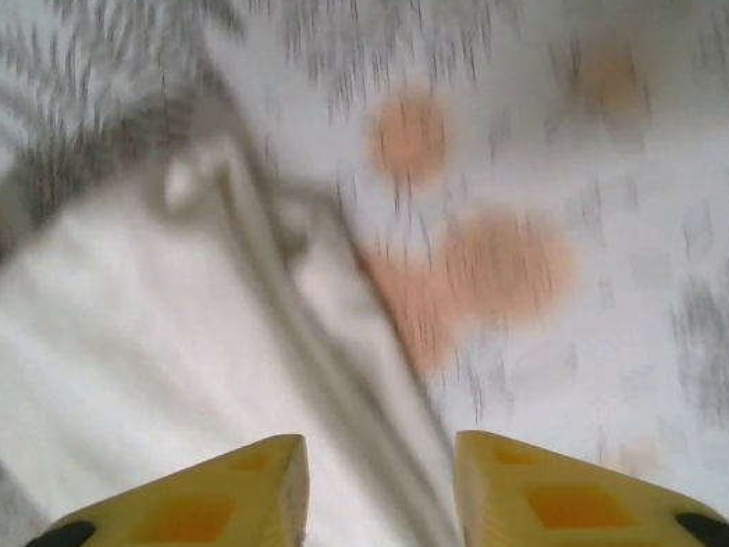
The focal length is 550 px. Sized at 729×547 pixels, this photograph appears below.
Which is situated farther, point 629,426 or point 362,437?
point 362,437

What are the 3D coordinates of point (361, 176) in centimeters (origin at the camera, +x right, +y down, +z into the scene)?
(-0.1, -2.5, 14.0)

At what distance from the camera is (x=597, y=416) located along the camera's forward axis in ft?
0.466

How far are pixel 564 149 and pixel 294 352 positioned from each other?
10.7 centimetres

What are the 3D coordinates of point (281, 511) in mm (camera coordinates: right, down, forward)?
(-11, 31, 72)

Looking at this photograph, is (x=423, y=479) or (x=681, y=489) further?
(x=423, y=479)

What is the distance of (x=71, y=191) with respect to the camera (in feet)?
0.675

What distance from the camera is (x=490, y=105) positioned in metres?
0.116

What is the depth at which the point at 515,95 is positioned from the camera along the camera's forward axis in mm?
112

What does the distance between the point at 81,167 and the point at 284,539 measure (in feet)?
0.554

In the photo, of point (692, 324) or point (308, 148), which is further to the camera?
point (308, 148)

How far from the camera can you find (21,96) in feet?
0.631

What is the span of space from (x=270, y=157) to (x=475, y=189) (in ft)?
0.195

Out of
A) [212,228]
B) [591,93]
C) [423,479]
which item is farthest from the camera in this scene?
[423,479]

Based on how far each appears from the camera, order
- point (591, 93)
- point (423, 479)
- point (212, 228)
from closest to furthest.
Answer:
1. point (591, 93)
2. point (212, 228)
3. point (423, 479)

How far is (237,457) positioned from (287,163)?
3.51 inches

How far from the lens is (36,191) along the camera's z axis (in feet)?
0.712

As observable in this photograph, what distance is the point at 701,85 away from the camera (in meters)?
0.095

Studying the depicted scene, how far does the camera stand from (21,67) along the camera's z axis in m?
0.185

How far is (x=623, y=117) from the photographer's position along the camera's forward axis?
0.104 m

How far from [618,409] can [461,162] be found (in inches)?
2.96

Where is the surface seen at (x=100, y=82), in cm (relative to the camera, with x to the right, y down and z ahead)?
(-8.3, -6.0, 17.0)

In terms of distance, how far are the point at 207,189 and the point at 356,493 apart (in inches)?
4.60
